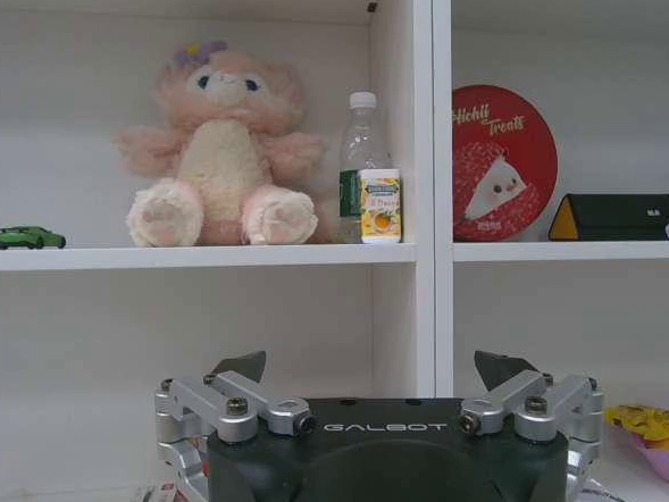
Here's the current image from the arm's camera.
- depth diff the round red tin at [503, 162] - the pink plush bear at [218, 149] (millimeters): 82
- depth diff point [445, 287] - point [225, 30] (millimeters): -204
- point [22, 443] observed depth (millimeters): 628
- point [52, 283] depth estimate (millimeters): 628
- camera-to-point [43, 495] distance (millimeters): 627
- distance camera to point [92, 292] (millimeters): 634
